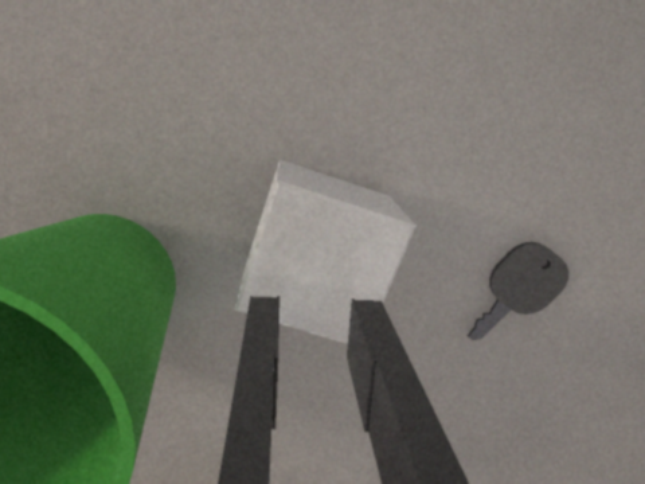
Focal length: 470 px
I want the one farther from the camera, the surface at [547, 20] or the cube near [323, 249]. the surface at [547, 20]
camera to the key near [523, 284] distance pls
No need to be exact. 192 mm
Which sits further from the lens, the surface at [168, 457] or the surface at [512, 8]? the surface at [168, 457]
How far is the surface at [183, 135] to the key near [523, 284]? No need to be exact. 144 mm
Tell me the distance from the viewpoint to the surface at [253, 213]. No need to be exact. 179 mm
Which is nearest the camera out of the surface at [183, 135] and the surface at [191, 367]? the surface at [183, 135]
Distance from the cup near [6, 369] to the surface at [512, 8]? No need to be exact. 211 mm
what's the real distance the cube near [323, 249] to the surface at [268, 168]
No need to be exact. 50 mm
